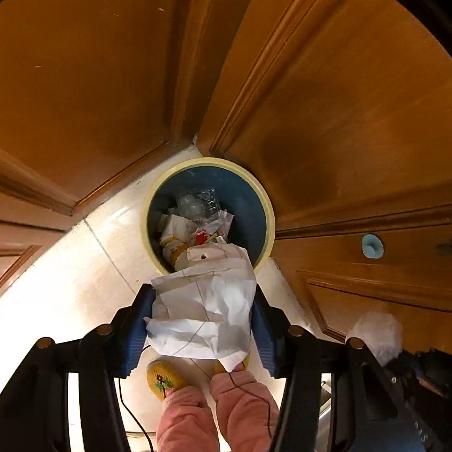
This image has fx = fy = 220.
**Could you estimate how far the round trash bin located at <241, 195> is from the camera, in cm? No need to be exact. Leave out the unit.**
43

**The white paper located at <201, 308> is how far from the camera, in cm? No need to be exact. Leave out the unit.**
10

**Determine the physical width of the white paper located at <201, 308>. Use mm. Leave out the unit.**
49

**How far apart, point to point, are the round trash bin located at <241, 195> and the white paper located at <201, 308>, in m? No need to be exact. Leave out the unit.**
0.36

